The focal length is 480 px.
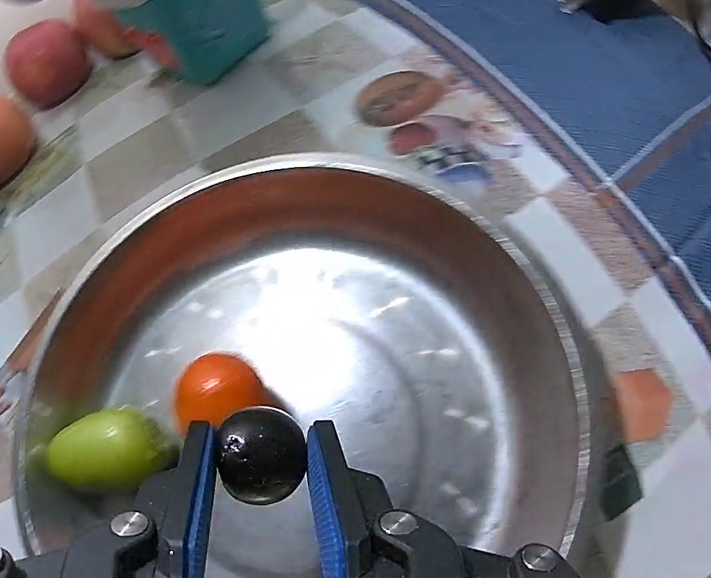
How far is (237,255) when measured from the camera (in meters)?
0.217

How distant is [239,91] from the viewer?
276mm

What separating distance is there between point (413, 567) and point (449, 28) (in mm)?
300

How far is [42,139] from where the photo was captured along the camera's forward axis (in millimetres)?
302

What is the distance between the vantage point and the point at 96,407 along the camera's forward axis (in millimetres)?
193

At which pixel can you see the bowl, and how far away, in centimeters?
(558, 339), 15.5 centimeters

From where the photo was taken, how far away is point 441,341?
0.192 m

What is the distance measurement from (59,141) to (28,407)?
222 millimetres

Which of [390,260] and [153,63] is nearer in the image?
[390,260]

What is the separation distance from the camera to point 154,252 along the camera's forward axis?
207 mm

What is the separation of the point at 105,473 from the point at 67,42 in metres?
0.331

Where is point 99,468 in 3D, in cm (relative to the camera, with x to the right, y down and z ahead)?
(-9.9, 7.2, 15.7)

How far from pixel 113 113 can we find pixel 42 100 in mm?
86

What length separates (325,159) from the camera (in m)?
0.198

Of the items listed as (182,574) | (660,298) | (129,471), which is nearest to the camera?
(182,574)

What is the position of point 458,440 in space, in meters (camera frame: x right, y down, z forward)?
(0.042, 0.057, 0.174)

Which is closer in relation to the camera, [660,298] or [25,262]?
[660,298]

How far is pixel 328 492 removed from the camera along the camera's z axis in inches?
3.52
